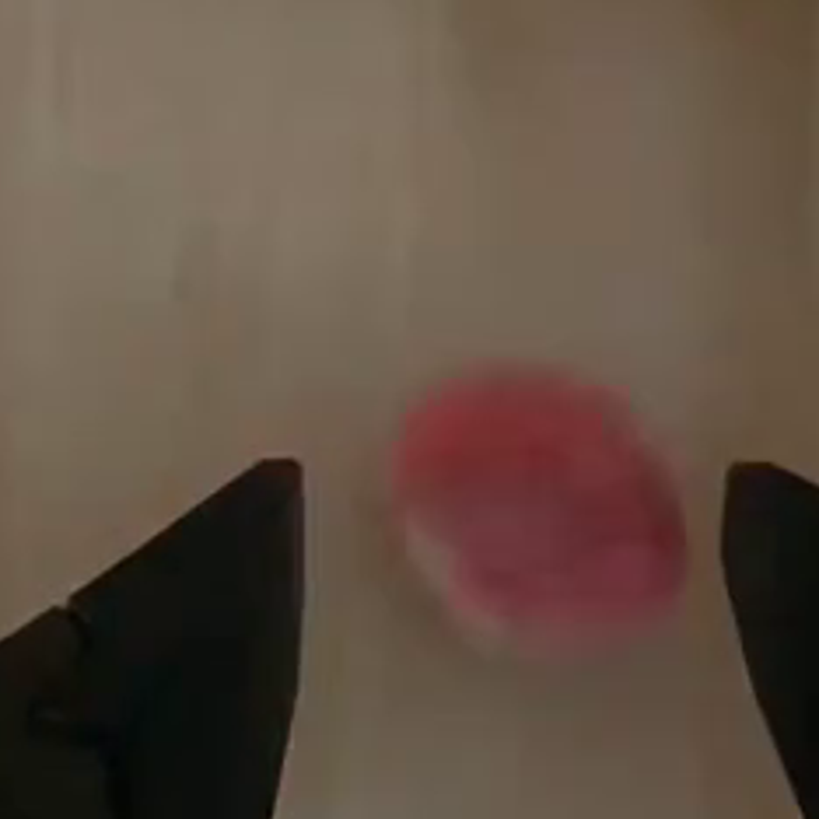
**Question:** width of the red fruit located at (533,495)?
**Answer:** Approximately 3.0 cm.

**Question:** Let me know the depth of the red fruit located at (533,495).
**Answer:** Approximately 13.2 cm.

